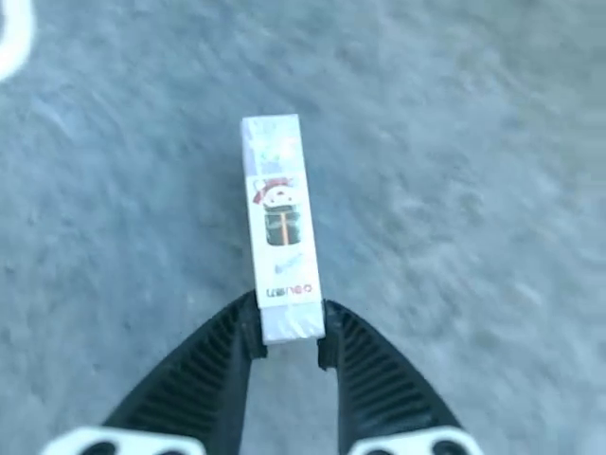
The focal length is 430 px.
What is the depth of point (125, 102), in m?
0.143
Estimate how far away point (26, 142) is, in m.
0.143
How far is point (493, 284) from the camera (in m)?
0.140
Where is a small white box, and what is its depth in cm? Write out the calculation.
Position in the image: (287, 277)
Edges: (266, 117), (294, 339)
Apparent size = √((294 − 266)² + (339 − 117)²) = 224 px
Actual size ≈ 6.0 cm
Distance = focal length × actual size / apparent size = 430 × 6.0 / 224 = 11.5 cm
